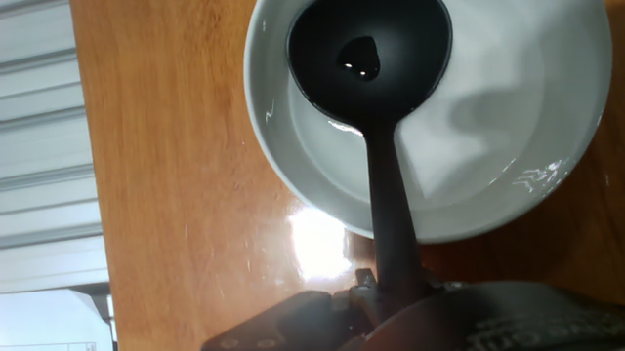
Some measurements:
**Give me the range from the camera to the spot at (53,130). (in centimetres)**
34.0 cm

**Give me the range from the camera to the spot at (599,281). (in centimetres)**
28.2 cm

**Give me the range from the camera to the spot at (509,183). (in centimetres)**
24.5 cm

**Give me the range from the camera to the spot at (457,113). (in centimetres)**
27.8 cm

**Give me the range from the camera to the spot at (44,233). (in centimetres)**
33.9 cm

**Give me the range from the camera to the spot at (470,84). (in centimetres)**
27.7 cm

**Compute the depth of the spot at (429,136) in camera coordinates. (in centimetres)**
28.0 cm

